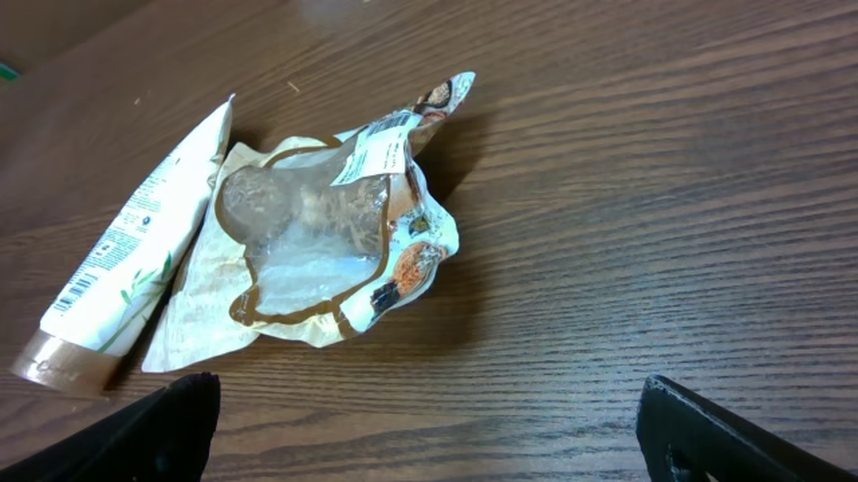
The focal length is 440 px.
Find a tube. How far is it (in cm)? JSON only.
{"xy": [128, 268], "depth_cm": 26.6}
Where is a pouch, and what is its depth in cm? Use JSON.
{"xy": [322, 241], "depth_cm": 20.7}
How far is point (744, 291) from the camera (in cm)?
15.2
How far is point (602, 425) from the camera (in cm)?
15.3
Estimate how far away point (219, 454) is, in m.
0.22
